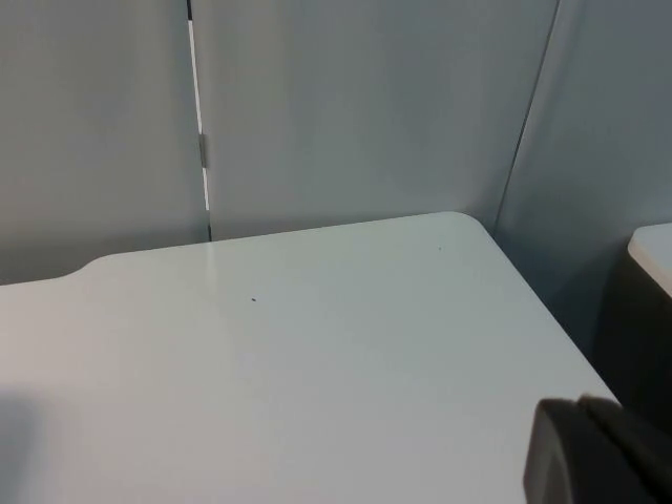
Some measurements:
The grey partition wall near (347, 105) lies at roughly 74.0 cm from the camera.
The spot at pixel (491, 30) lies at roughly 72.0 cm from the camera.
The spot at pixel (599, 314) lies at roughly 110.4 cm from the camera.
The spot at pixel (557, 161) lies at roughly 85.9 cm from the camera.
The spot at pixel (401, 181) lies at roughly 83.2 cm from the camera.
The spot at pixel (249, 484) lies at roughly 54.5 cm from the camera.
